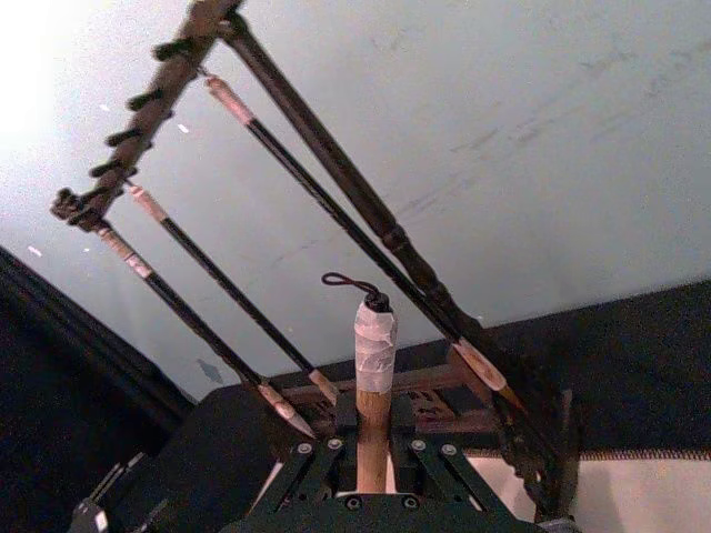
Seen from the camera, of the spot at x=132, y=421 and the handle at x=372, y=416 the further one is the spot at x=132, y=421.
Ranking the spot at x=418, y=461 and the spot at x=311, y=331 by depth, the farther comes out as the spot at x=311, y=331.
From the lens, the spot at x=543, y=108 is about 30.8cm away.
